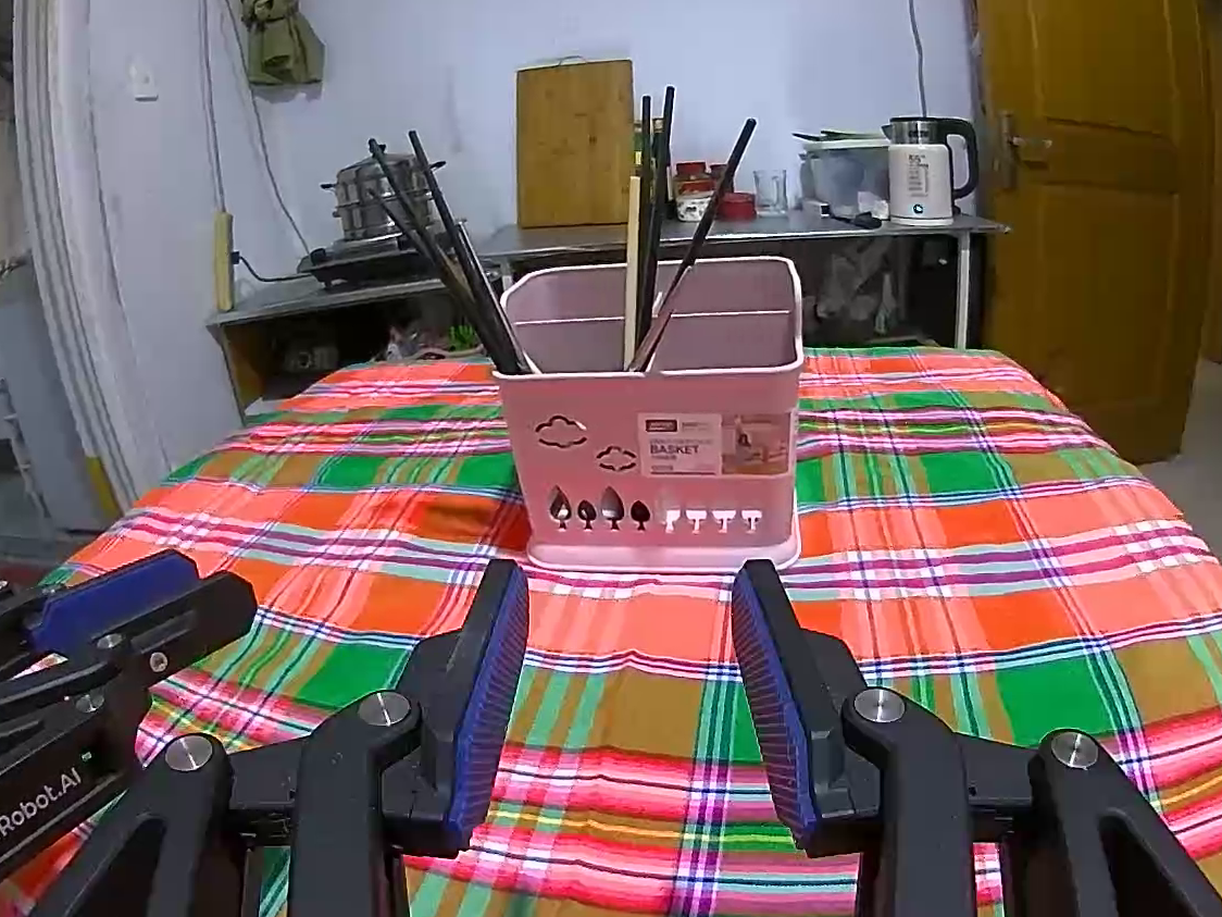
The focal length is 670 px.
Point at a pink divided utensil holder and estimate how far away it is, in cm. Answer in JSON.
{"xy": [662, 470], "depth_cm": 32.1}
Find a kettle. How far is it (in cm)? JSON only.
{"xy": [922, 171], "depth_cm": 125.1}
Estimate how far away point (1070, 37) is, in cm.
117.8
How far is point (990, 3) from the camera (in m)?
1.179
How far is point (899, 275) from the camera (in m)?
1.668
